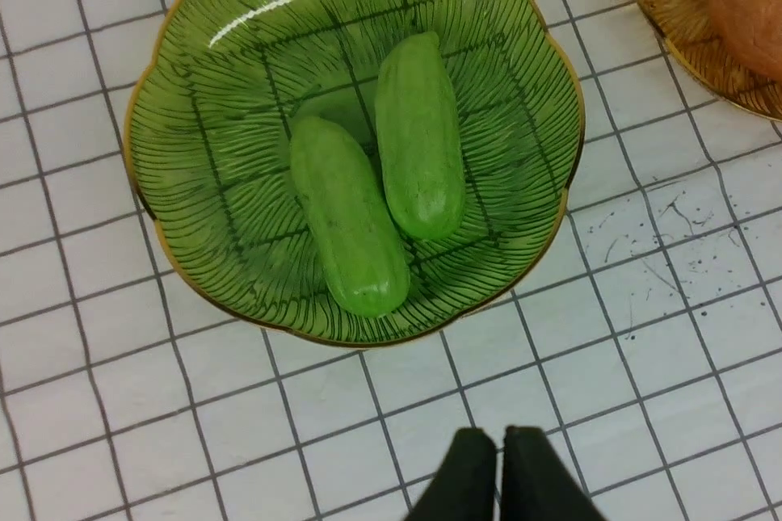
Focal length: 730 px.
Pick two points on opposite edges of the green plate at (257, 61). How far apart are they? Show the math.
Real size: about 23.9 cm
Edges: (130, 173), (573, 173)
Apparent size = 573 - 130 = 443 px
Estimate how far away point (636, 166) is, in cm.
44.5
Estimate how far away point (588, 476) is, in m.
0.409
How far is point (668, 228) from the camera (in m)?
0.439
